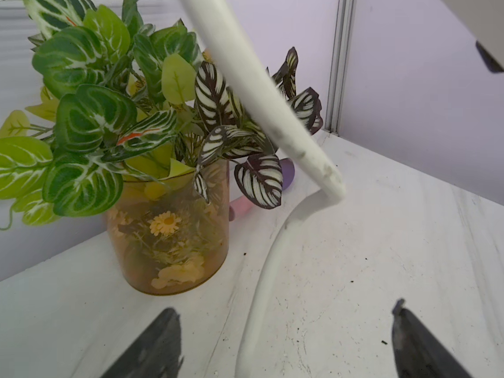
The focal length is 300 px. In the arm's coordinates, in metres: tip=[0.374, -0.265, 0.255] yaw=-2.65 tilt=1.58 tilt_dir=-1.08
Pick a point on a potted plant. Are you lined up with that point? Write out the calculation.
Potted plant: pixel (172, 234)
Spot straight below the gripper: below the image
Offset right in the image ~ -0.124 m
Offset up in the image ~ 0.194 m
Image right, in the arm's axes = (cos(yaw), sin(yaw)) = (cos(-2.65), sin(-2.65)) = (-0.882, -0.472)
Image up, in the arm's axes = (-sin(yaw), cos(yaw)) = (0.472, -0.882)
Move = offset right * image right + offset up * image up = -0.124 * (-0.882, -0.472) + 0.194 * (0.472, -0.882) = (0.201, -0.113) m
Target = tip + move = (0.374, -0.265) + (0.201, -0.113) = (0.575, -0.378) m
Distance to move = sqrt(0.201**2 + (-0.113)**2) = 0.231 m
Lined up (within 0.02 m)? 0.231 >= 0.02, so no
